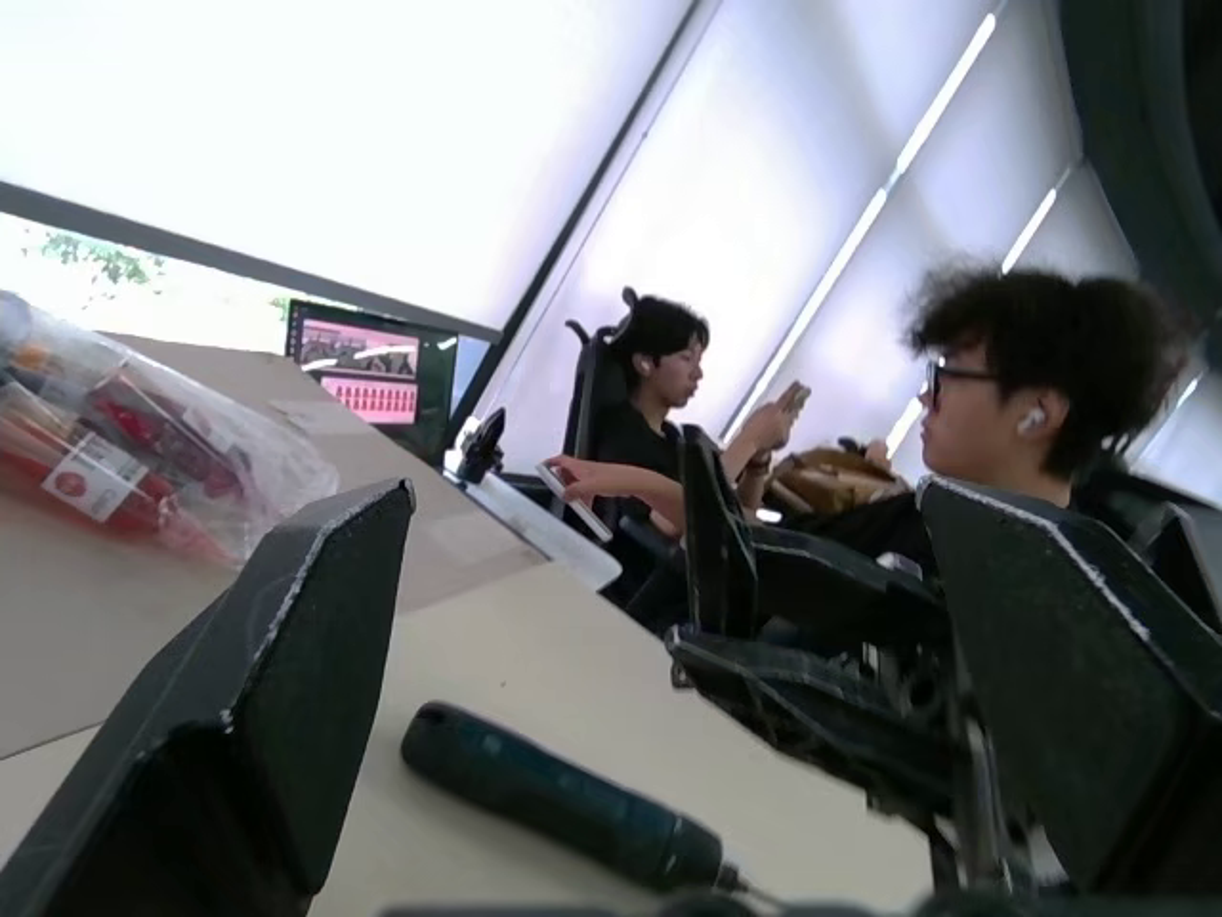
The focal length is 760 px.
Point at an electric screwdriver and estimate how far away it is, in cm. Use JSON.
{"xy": [552, 803], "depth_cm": 37.1}
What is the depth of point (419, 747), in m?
0.375
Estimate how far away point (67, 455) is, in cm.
39.3
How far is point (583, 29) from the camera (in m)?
1.279
